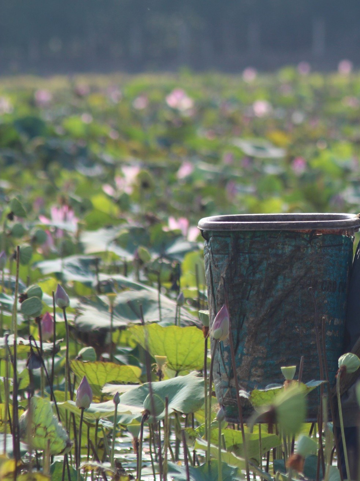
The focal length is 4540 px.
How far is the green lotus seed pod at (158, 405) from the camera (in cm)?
1251.1
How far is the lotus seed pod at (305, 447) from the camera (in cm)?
1190.7
